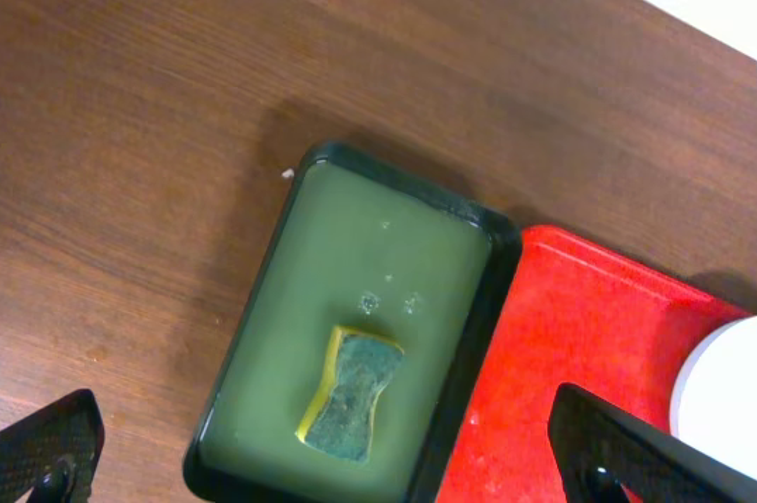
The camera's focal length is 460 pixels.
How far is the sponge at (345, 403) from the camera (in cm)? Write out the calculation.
Physical size ≈ 9.5 cm
Edge pixels: (328, 454), (370, 335)
Size in the image = √((370 − 328)² + (454 − 335)²) = 126 px
Depth = focal length × physical size / size in the image = 460 × 9.5 / 126 = 34.7 cm
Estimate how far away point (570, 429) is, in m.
0.087
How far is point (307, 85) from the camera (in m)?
0.374
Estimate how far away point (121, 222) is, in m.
0.344
